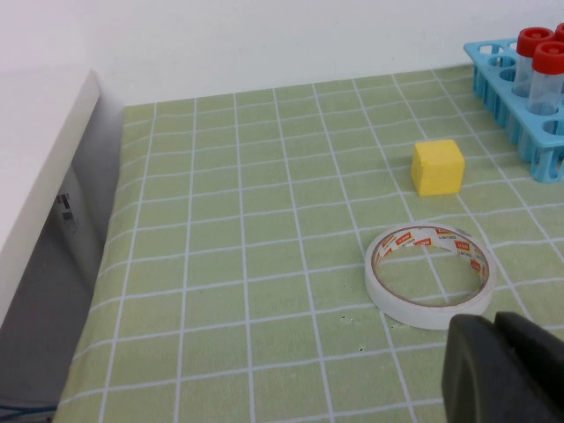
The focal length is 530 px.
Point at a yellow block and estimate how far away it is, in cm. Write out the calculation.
Pixel: (438, 166)
Endpoints: (436, 140), (439, 195)
Apparent size = √((439 - 436)² + (195 - 140)²) = 55 px
Real size ≈ 5.2 cm
Depth = focal length × real size / apparent size = 530 × 5.2 / 55 = 50.1 cm
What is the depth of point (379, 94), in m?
0.679
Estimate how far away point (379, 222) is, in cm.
48.9
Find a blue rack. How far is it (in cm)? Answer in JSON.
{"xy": [544, 152], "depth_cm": 48.8}
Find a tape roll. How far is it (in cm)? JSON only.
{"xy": [429, 276], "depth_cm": 43.1}
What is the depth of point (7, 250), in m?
0.427
